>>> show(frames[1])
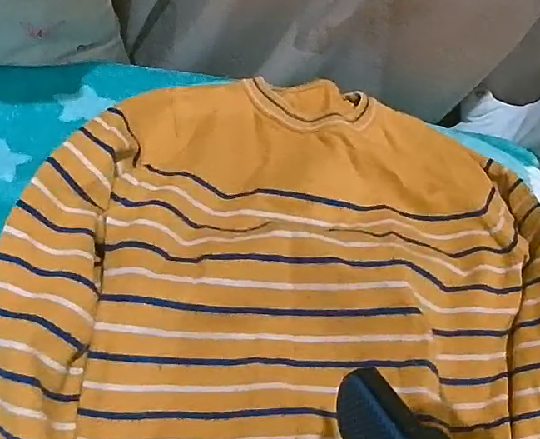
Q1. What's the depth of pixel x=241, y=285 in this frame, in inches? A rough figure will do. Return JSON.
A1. {"estimate_in": 15}

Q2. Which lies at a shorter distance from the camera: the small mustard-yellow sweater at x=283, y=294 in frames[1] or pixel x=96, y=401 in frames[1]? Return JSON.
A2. {"estimate": "pixel x=96, y=401 in frames[1]"}

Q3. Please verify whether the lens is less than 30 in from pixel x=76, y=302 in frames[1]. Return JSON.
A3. {"estimate": true}

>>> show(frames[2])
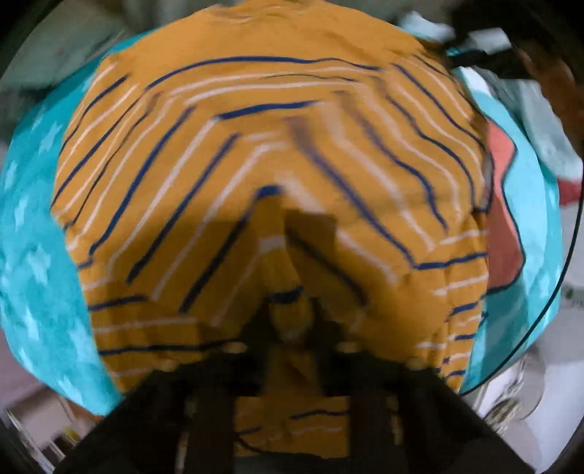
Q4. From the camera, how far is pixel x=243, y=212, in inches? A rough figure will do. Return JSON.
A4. {"estimate_in": 5}

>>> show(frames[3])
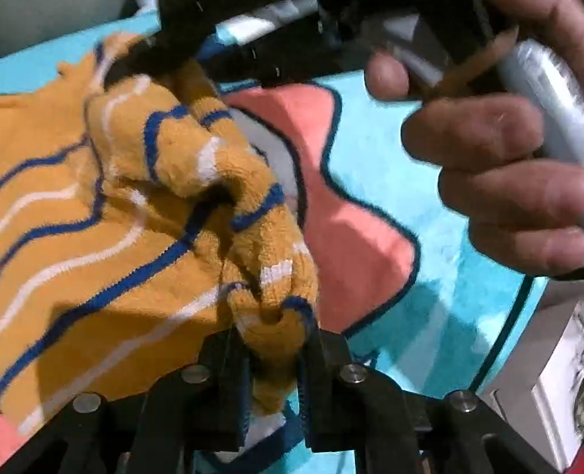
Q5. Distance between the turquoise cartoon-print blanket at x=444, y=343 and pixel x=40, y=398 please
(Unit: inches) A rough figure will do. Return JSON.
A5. {"estimate_in": 12}

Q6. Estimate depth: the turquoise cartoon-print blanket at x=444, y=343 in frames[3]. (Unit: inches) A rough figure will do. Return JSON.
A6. {"estimate_in": 11}

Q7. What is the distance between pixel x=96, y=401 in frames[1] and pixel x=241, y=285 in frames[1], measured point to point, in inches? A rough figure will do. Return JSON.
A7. {"estimate_in": 5}

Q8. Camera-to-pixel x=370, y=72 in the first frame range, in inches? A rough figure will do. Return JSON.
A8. {"estimate_in": 22}

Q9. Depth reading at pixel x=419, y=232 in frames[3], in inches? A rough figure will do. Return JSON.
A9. {"estimate_in": 13}

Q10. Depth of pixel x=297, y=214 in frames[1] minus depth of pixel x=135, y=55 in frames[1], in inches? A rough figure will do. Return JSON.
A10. {"estimate_in": -5}

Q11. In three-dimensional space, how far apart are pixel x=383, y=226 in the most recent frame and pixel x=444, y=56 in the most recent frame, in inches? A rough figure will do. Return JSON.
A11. {"estimate_in": 9}

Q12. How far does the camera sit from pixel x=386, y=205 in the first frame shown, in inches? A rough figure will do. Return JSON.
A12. {"estimate_in": 18}

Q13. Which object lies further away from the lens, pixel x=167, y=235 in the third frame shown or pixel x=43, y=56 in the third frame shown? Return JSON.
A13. {"estimate": "pixel x=43, y=56 in the third frame shown"}

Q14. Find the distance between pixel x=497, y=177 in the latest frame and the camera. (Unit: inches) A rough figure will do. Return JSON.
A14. {"estimate_in": 4}

